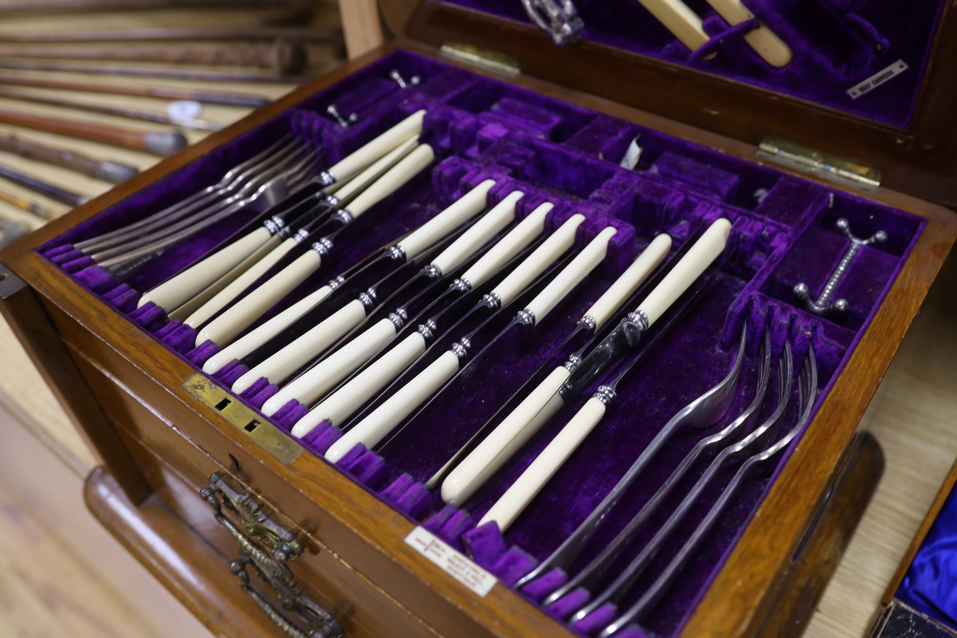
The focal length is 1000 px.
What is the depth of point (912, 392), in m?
0.69
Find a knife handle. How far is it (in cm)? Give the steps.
Position in the image: (363, 385)
Edges: (293, 435), (424, 340)
Size in the image = sqrt((424 - 293)**2 + (435 - 340)**2) = 162 px
Actual size ~ 8.1 cm
Distance = focal length * actual size / size in the image = 1000 * 8.1 / 162 = 50.0 cm
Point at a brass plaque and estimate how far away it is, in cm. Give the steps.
Position in the image: (244, 418)
Edges: (189, 378), (297, 456)
Size in the image = sqrt((297 - 189)**2 + (456 - 378)**2) = 133 px
Actual size ~ 6.3 cm
Distance = focal length * actual size / size in the image = 1000 * 6.3 / 133 = 47.4 cm
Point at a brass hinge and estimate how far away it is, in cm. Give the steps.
Position in the image: (819, 163)
Edges: (759, 146), (879, 182)
Size in the image = sqrt((879 - 759)**2 + (182 - 146)**2) = 125 px
Actual size ~ 7.5 cm
Distance = focal length * actual size / size in the image = 1000 * 7.5 / 125 = 60.0 cm
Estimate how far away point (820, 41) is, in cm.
57.2
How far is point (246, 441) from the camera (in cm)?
46.7
